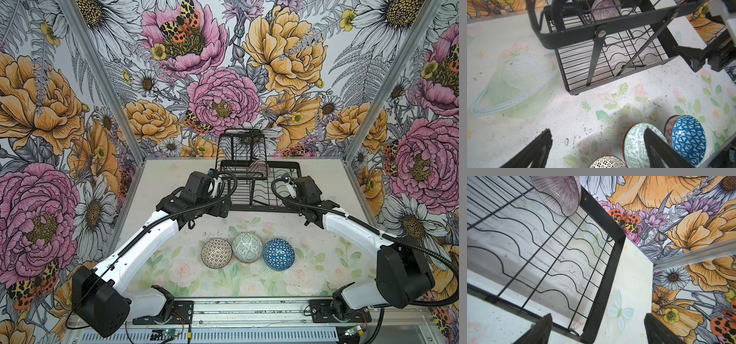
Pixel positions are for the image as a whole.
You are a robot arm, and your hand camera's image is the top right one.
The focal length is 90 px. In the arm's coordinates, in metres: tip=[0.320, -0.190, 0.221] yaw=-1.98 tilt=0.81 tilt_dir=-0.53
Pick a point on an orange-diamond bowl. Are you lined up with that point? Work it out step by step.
Orange-diamond bowl: at (669, 128)
Where the gripper would land if lowered straight down: (588, 122)
Offset right in the image ≈ 0.212 m
Offset up in the image ≈ -0.013 m
Image right, in the arm's axes = (cos(yaw), sin(yaw)) = (cos(-1.98), sin(-1.98)) = (-0.398, -0.917)
Image up, in the arm's axes = (-sin(yaw), cos(yaw)) = (0.917, -0.398)
Move = offset right × image right + offset up × image up = 0.212 × (-0.398, -0.917) + (-0.013) × (0.917, -0.398) = (-0.096, -0.189) m
Goal = tip + move = (0.320, -0.190) + (-0.096, -0.189) = (0.224, -0.379) m
Length of the move = √((-0.096)² + (-0.189)²) = 0.212 m
Lined up (within 0.02 m)? 0.212 ≥ 0.02, so no
